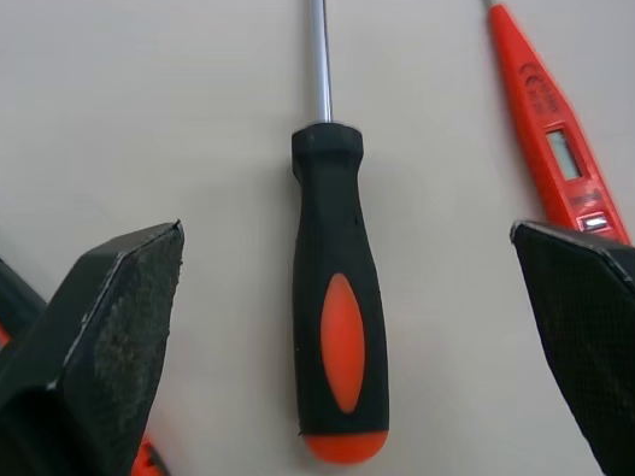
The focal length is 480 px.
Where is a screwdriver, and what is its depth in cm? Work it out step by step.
Location: (566, 175)
Endpoints: (514, 123), (565, 101)
Size in the image = sqrt((565 - 514)^2 + (123 - 101)^2) = 56 px
Actual size ≈ 1.9 cm
Depth = focal length * actual size / size in the image = 480 * 1.9 / 56 = 16.3 cm
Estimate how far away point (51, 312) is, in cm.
6.1
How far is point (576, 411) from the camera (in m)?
0.076
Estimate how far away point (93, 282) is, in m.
0.065
